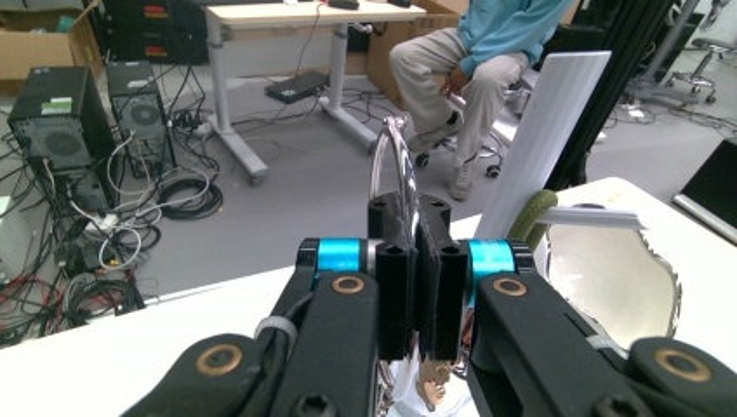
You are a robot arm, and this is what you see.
distance from camera to the spot at pixel (119, 58)? In meters, please. Number only.
2.19
distance from camera to the spot at pixel (303, 181)? In meters, please. Number only.
1.58
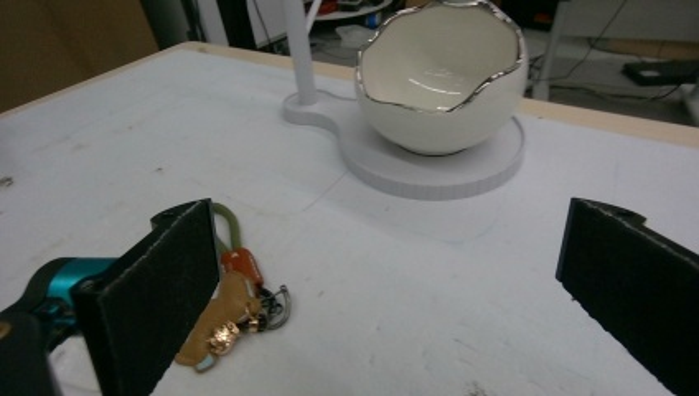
distance from camera to the white egg-shaped bowl at (440, 78)? In meters, please. Number only.
0.33
distance from camera to the spot at pixel (320, 68)? In meters, please. Number only.
0.55
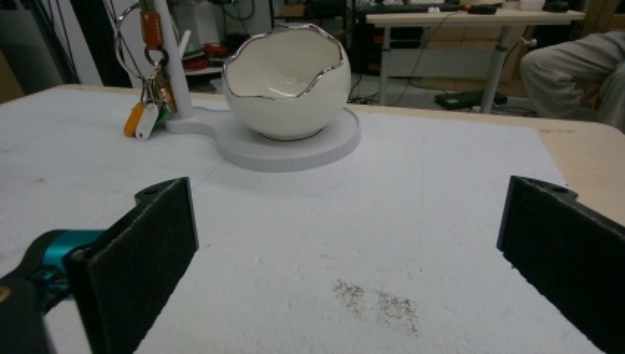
distance from camera to the spot at pixel (249, 226)? In meters, please. Number only.
0.25
distance from camera to the bowl at (286, 81)? In meters, please. Number only.
0.39
